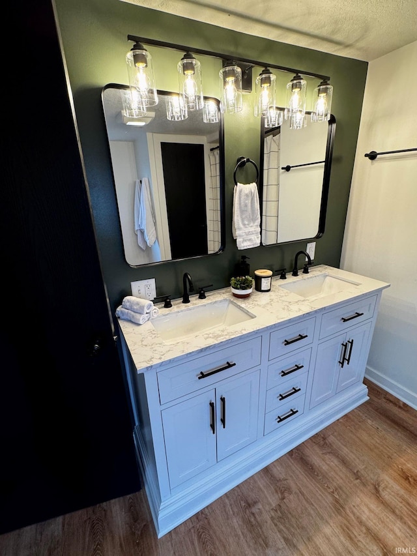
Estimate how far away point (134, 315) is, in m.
1.275
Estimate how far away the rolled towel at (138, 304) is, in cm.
129.2
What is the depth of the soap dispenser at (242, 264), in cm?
164.7
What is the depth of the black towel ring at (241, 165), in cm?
153.6
